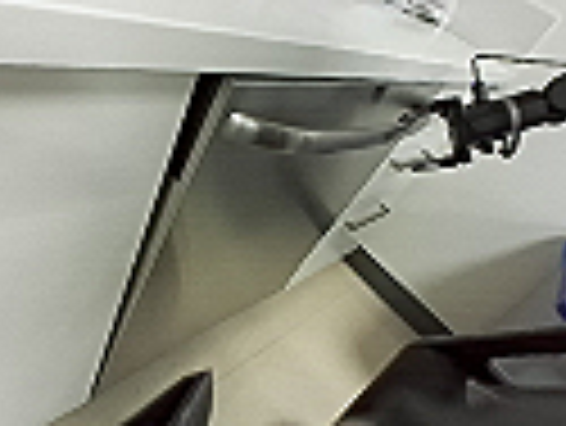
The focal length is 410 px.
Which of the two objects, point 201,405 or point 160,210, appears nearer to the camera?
point 201,405

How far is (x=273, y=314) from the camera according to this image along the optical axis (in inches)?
51.77

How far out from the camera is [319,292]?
4.899 feet

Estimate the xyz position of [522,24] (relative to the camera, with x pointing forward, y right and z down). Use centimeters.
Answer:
(111.9, 63.8, -50.1)

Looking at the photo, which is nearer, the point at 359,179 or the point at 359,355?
the point at 359,179

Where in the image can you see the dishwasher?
(224, 237)

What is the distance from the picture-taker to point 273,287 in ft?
3.84

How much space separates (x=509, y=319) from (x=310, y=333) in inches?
25.42

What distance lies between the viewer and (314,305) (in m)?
1.43

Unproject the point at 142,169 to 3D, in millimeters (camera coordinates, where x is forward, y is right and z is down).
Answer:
(405, -140, -43)

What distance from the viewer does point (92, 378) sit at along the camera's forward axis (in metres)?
0.73

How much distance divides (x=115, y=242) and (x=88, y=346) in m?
0.28

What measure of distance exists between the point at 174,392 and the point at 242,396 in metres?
1.04

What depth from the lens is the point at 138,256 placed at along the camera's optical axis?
21.10 inches

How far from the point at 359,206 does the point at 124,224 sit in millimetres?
788

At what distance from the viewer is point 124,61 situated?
26.9cm

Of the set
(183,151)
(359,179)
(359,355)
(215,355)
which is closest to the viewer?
(183,151)

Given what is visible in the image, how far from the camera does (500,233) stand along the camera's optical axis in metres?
1.30
